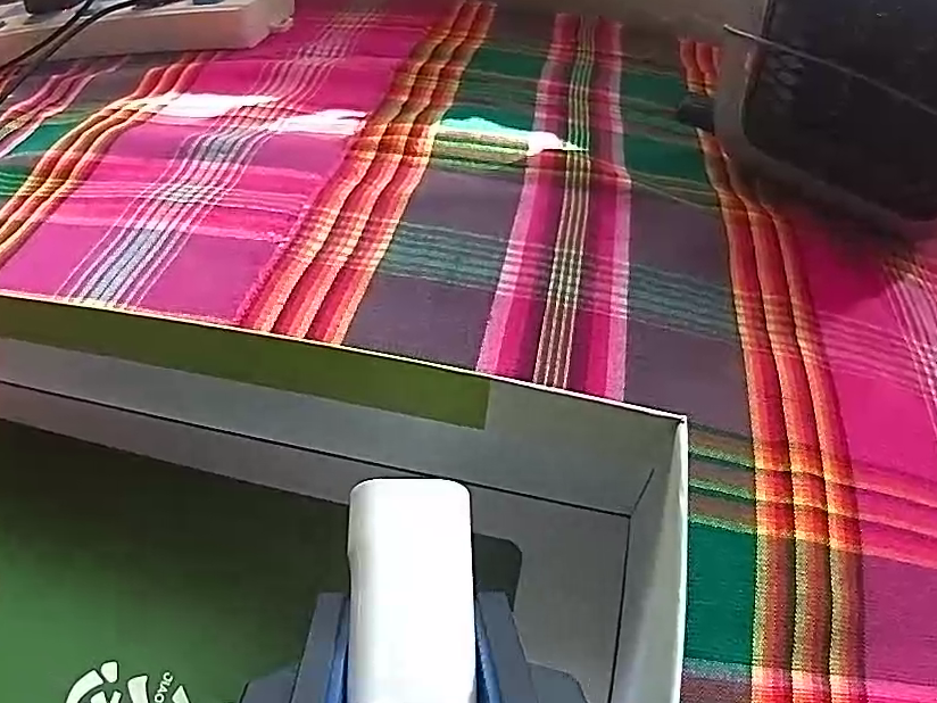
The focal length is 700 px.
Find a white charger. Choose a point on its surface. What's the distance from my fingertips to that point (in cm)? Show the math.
Where the fingertips would meet: at (409, 633), depth ≈ 12.9 cm
White charger: at (411, 675), depth ≈ 9.6 cm
Ahead = object depth - fingertip depth = 9.6 - 12.9 = -3.3 cm
Right of the fingertips ≈ 0.0 cm
Down from the fingertips ≈ -0.3 cm
Straight-line distance = sqrt(ahead^2 + right^2 + down^2) = sqrt((-3.3)^2 + 0.0^2 + (-0.3)^2) = 3.3 cm
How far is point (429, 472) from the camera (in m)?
0.151
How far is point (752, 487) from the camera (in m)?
0.159
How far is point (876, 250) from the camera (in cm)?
22.9
